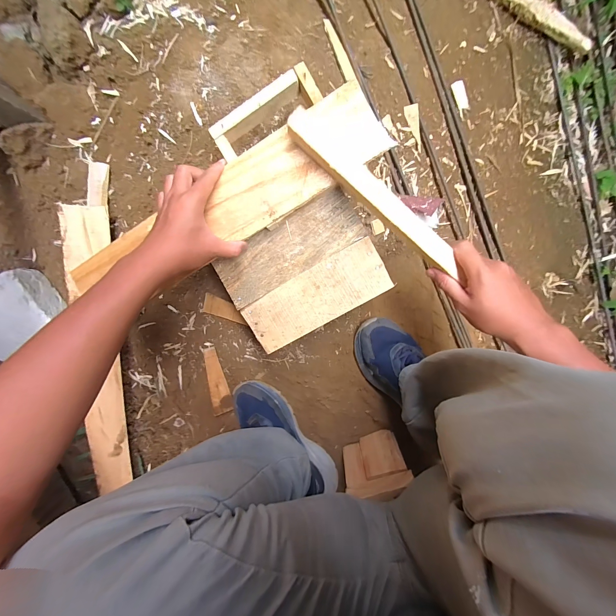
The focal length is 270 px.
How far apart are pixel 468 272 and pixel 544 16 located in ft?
1.884

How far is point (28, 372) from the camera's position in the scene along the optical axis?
224mm

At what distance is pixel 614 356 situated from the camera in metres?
0.587

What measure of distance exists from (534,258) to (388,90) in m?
0.443

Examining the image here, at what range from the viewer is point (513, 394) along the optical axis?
0.561ft

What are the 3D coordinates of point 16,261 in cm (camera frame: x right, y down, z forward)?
(-64.6, -10.3, 59.8)

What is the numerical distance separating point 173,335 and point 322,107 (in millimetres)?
518

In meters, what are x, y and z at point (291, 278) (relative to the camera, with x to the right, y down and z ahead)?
(-0.026, -0.046, 0.426)

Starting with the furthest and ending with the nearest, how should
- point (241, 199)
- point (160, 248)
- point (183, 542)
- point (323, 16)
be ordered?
point (323, 16) → point (241, 199) → point (160, 248) → point (183, 542)

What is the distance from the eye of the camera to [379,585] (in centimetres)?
29.5

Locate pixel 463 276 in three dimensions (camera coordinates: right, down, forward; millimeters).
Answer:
(196, -40, 340)

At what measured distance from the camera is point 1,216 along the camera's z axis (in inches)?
22.97

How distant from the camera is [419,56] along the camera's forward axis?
51.0cm

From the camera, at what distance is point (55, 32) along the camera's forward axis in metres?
0.476

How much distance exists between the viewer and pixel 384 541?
330 mm

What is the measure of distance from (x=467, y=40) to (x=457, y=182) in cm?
26.6

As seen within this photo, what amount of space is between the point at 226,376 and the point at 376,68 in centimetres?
68.2

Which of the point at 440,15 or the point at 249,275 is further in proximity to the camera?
the point at 440,15

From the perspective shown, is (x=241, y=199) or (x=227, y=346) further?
(x=227, y=346)

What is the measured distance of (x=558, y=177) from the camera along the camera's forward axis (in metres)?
0.554

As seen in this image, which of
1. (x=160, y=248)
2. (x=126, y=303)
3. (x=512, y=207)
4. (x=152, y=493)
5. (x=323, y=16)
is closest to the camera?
(x=152, y=493)

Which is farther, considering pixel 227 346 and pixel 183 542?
pixel 227 346

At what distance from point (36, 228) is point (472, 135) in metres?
0.939
